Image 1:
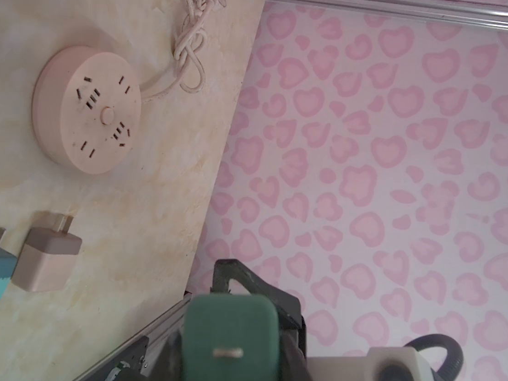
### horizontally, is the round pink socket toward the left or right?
left

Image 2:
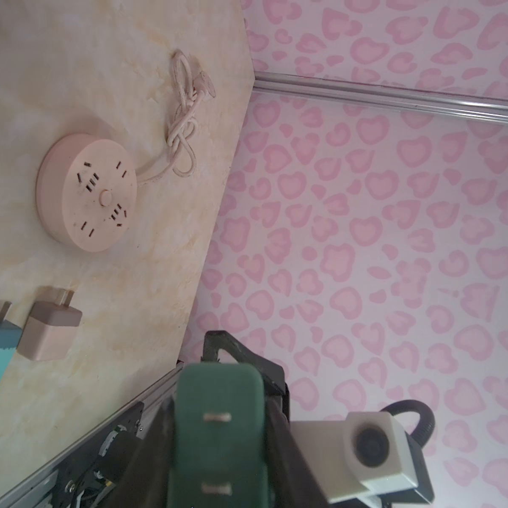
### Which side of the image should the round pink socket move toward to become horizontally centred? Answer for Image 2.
right

